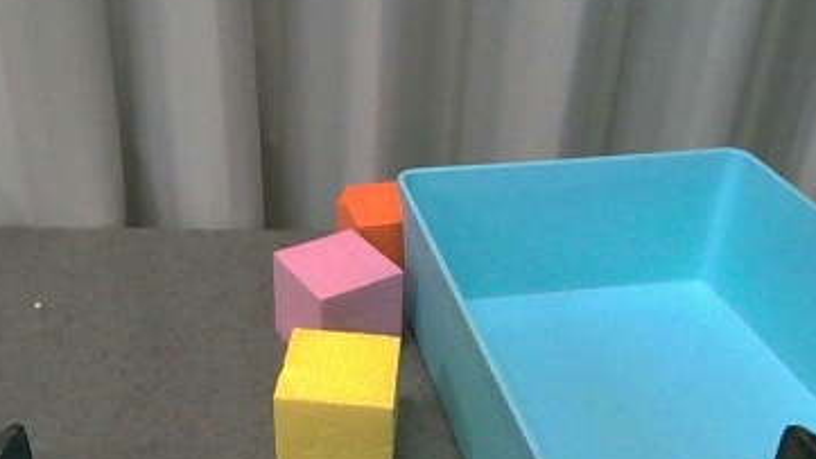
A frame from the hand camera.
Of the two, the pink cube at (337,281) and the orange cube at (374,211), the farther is the orange cube.
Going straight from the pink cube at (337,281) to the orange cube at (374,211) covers 0.097 metres.
